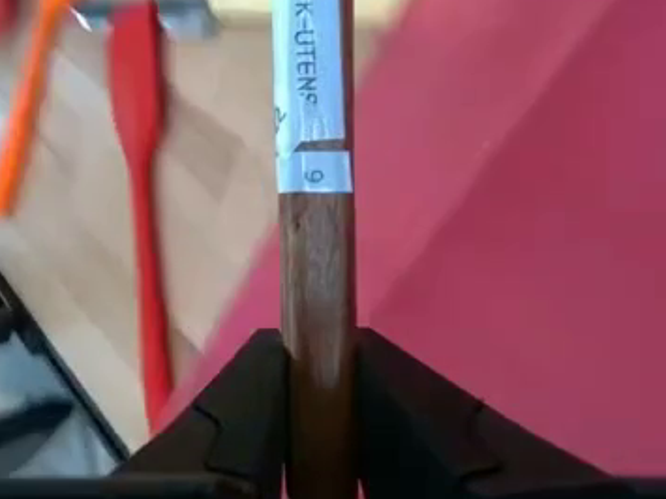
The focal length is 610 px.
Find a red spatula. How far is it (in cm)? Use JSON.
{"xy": [134, 42], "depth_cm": 27.5}
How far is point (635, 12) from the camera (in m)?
0.139
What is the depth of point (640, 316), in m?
0.147
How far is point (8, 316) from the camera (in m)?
0.379
